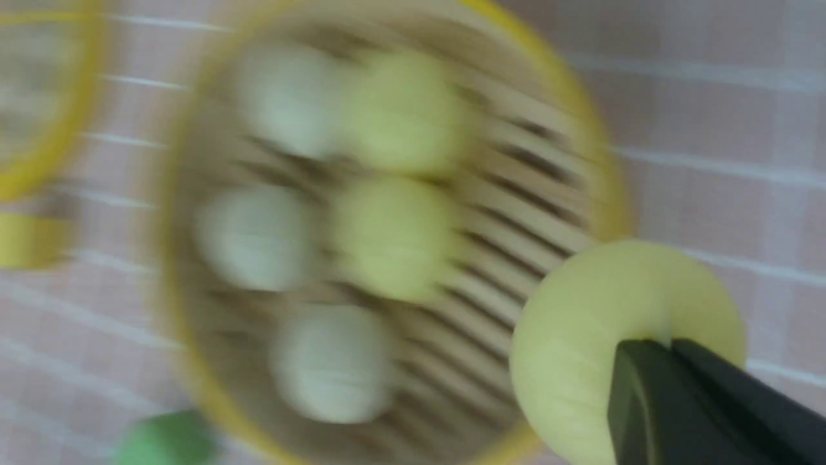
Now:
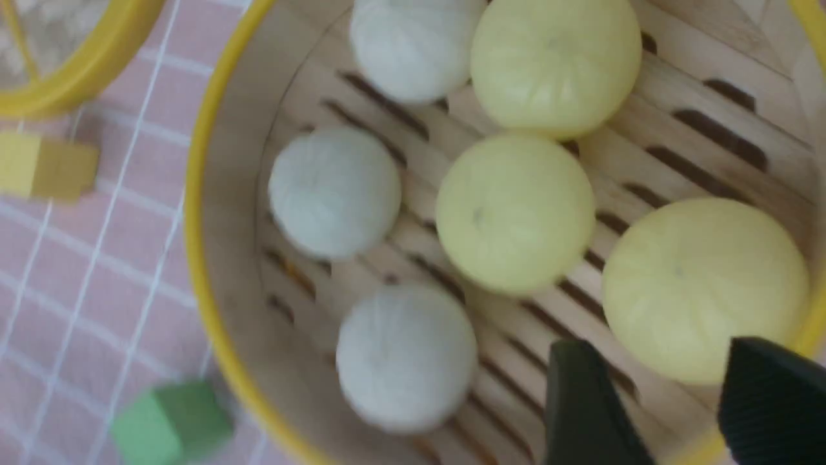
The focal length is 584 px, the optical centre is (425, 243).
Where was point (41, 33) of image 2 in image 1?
out of view
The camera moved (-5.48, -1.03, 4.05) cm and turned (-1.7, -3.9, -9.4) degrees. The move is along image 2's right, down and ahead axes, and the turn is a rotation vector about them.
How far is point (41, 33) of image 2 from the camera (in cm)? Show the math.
Match in image 1: out of view, so can't triangulate
Estimated depth ≈ 34.4 cm
